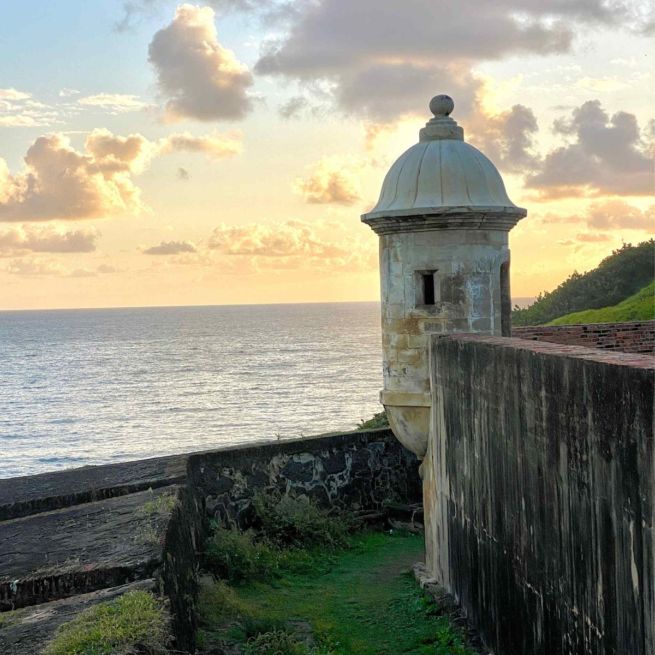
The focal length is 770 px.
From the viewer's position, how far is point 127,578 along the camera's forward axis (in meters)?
6.44

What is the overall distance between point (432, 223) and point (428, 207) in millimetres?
240

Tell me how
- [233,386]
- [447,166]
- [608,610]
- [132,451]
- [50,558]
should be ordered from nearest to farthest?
[608,610] → [50,558] → [447,166] → [132,451] → [233,386]

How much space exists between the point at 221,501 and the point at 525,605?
236 inches

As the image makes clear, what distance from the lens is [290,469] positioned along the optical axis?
1287 cm

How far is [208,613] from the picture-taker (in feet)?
28.6

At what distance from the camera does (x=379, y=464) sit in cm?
1363

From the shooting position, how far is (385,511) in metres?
13.5

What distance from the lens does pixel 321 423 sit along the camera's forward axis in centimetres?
4553

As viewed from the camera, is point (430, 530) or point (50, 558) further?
point (430, 530)

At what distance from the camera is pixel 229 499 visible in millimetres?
12195

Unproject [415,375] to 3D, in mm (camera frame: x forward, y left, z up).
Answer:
(10750, -1220, -672)

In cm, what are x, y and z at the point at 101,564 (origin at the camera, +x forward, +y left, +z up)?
(665, 194, -204)

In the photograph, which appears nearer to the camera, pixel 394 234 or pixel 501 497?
pixel 501 497

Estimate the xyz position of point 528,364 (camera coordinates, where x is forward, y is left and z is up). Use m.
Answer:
(6.90, -1.80, -0.33)

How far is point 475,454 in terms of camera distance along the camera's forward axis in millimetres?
8688

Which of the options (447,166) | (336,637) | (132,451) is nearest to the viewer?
(336,637)

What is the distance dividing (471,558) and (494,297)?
3650mm

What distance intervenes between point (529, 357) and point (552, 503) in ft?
4.17

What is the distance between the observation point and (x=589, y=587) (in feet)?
19.2

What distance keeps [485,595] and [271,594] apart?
130 inches

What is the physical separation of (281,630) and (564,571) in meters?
3.65
